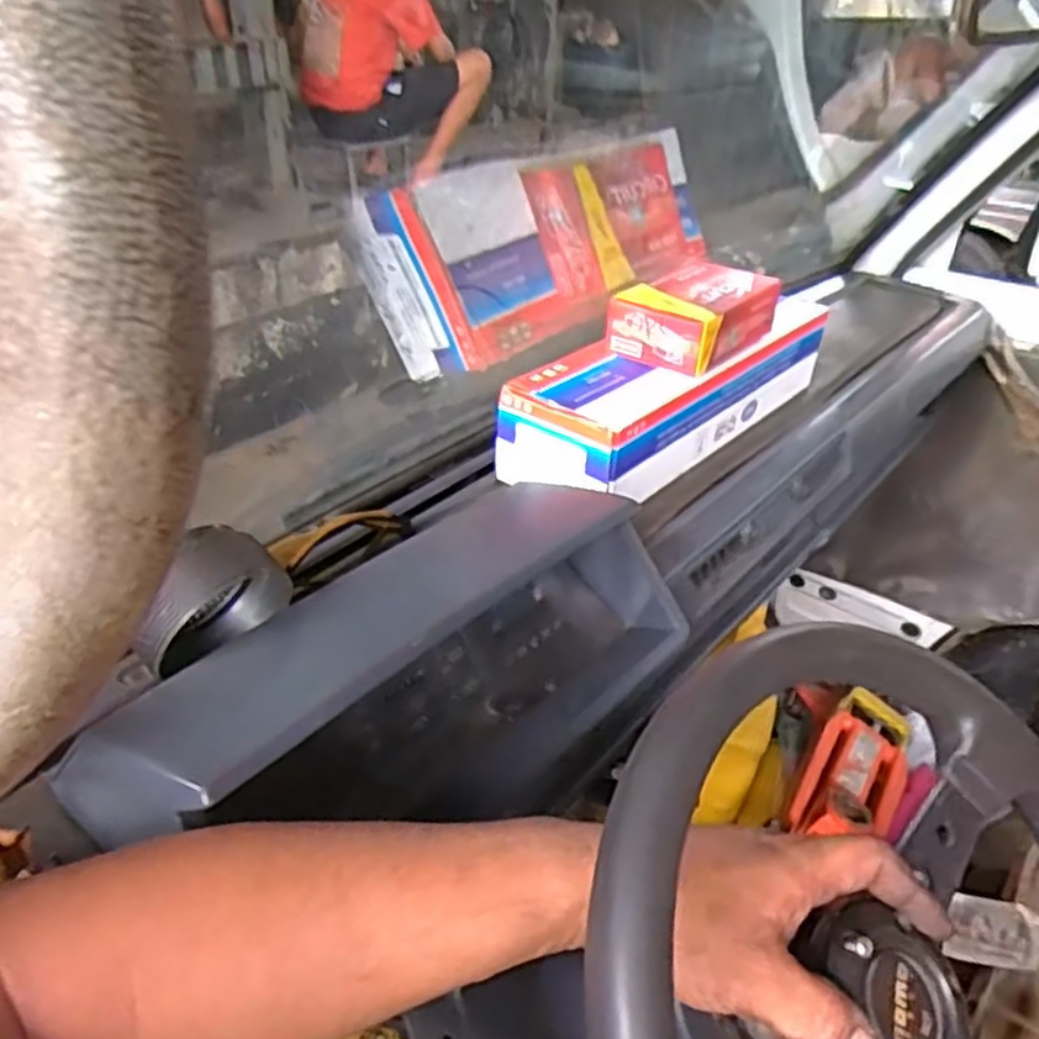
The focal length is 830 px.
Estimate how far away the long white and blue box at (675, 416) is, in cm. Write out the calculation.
Edge pixels: (494, 447), (814, 371)
Real span ≈ 32.1 cm
Span in the image = sqrt((814 - 494)^2 + (447 - 371)^2) = 329 px
Depth = focal length * real span / span in the image = 830 * 32.1 / 329 = 81.0 cm
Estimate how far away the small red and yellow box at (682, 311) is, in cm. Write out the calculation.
Edge pixels: (606, 318), (774, 318)
Real span ≈ 15.5 cm
Span in the image = 774 - 606 = 168 px
Depth = focal length * real span / span in the image = 830 * 15.5 / 168 = 76.6 cm
